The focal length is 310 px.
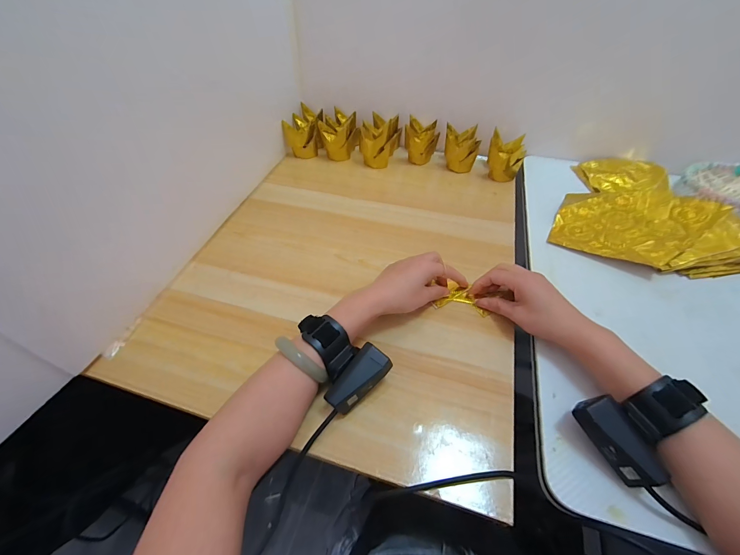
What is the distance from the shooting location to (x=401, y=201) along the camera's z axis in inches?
23.53

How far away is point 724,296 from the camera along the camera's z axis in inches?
15.87

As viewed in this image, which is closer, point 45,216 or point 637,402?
point 637,402

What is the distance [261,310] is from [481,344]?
0.910 ft

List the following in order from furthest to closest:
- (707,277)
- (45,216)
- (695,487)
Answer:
(707,277), (45,216), (695,487)

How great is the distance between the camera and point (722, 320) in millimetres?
380

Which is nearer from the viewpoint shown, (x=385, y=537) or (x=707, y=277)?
(x=385, y=537)

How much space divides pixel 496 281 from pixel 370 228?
0.703ft

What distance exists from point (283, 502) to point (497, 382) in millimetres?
810

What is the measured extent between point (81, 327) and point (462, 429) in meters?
0.438

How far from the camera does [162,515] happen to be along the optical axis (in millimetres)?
213

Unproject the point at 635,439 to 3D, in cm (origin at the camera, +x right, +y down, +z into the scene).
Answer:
(22.1, 13.5, 26.1)

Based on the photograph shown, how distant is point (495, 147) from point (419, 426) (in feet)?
1.583

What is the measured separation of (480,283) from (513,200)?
24.4cm

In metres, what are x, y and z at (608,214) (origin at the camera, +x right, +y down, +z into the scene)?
(0.368, -0.097, 0.483)

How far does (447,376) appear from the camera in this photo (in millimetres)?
345

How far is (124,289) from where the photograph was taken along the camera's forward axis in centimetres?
42.4

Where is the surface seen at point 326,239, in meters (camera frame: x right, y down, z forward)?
(-0.067, -0.059, 0.486)

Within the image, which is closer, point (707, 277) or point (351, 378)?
point (351, 378)

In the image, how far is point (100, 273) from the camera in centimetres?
39.3

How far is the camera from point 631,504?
0.263 m

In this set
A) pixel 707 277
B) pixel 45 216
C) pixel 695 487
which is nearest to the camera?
pixel 695 487

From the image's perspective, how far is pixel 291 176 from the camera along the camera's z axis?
2.007 ft
